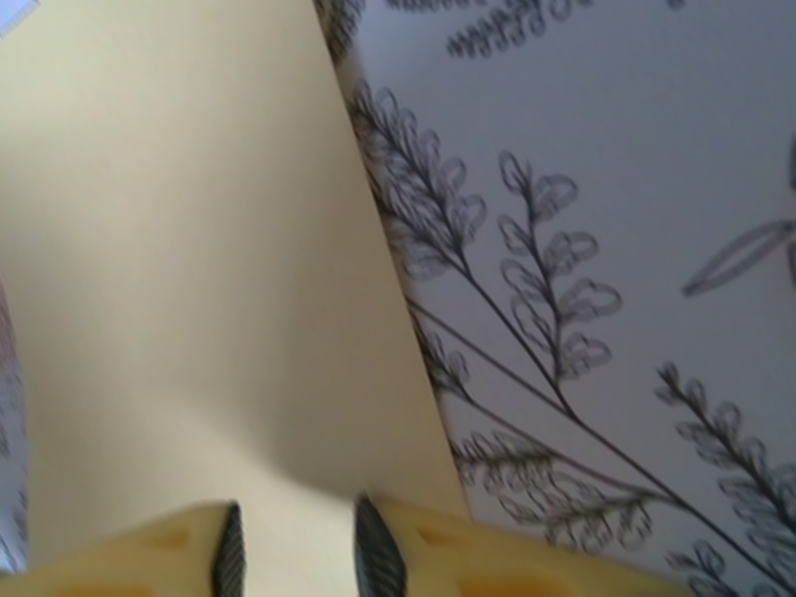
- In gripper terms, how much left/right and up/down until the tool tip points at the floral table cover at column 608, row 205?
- 2.6 cm to the right and 5.2 cm up.
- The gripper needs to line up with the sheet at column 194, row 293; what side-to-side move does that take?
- 1.7 cm to the left.
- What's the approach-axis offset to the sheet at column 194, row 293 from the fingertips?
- Around 2.0 cm.
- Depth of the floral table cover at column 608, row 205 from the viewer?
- Around 5.9 cm.
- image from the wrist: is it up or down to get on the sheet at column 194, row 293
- Up.
